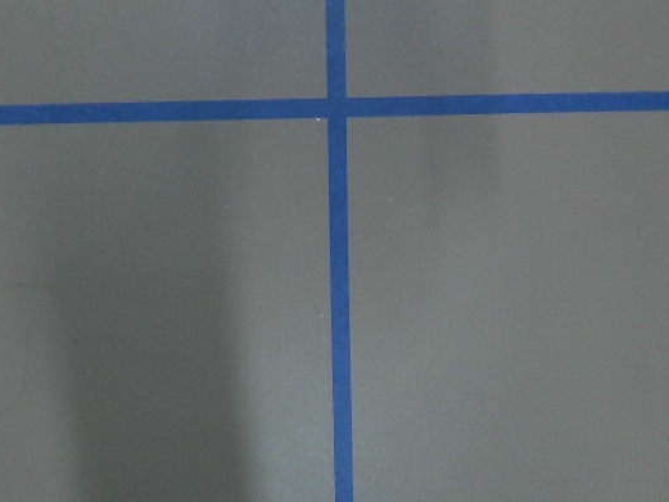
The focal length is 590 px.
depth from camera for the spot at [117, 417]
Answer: ~317 millimetres.
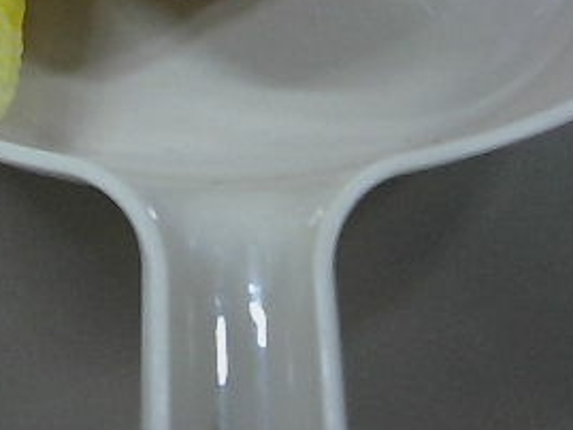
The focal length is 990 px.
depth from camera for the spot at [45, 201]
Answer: ~233 millimetres.
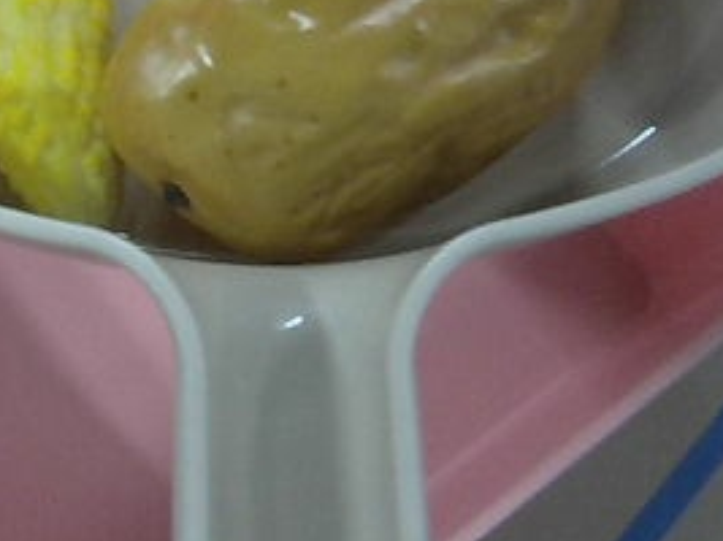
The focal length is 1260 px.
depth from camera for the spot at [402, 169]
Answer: ~182 millimetres.
